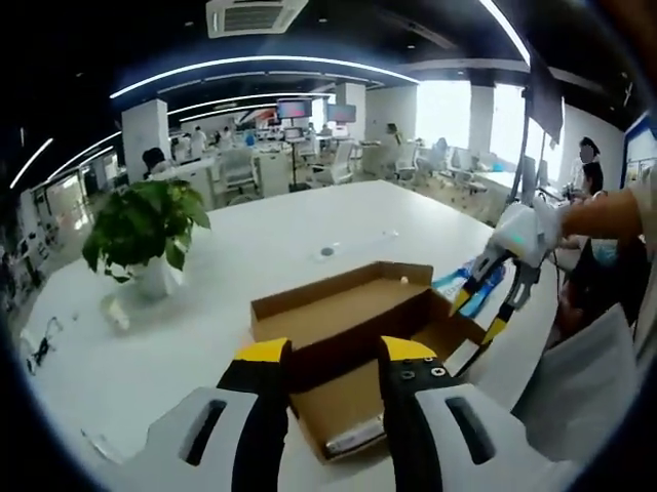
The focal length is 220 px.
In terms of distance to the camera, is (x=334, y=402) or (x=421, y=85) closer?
(x=334, y=402)

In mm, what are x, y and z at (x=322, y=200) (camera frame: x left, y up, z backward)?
(64, 205, -998)

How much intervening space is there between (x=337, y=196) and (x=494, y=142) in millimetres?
4532

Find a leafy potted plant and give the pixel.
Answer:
(144, 231)

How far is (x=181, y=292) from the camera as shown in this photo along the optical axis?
447 mm

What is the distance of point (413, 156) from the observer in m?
3.467

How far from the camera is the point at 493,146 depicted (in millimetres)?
3405

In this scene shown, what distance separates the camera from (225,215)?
86.9cm

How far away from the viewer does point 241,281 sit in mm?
503

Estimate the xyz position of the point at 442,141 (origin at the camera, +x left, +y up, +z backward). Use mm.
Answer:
(-2211, 2128, -3754)

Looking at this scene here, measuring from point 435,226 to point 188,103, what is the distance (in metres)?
6.861

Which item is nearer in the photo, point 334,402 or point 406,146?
point 334,402

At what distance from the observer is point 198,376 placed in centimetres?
27.0

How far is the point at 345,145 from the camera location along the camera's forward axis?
251.7cm

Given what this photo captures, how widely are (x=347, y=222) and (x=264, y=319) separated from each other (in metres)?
0.498

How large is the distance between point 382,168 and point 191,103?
5599 mm

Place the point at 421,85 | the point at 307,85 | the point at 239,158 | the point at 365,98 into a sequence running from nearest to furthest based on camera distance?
the point at 239,158, the point at 421,85, the point at 307,85, the point at 365,98

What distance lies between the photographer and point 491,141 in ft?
11.192
